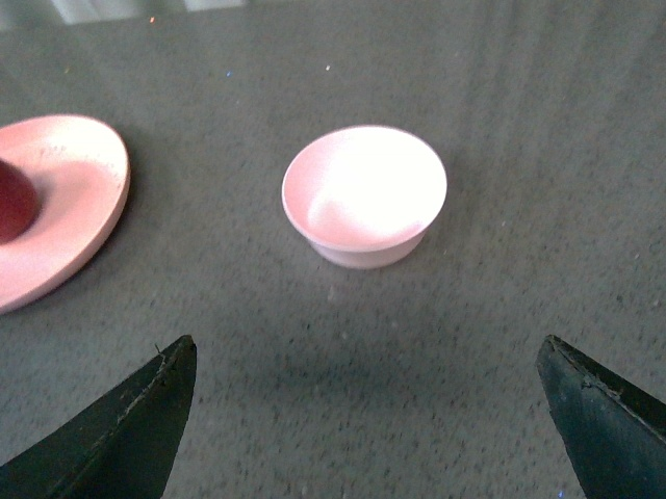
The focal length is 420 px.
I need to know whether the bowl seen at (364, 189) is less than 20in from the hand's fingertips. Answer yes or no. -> Yes.
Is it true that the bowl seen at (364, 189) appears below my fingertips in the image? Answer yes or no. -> No.
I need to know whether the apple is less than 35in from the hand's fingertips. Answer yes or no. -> Yes.
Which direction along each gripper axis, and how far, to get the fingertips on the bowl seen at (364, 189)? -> 0.7in right, 2.4in down, 10.3in forward.
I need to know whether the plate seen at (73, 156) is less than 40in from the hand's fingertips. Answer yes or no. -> Yes.
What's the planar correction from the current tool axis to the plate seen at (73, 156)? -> 10.9in left, 2.1in down.
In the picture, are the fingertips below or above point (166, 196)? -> Below.
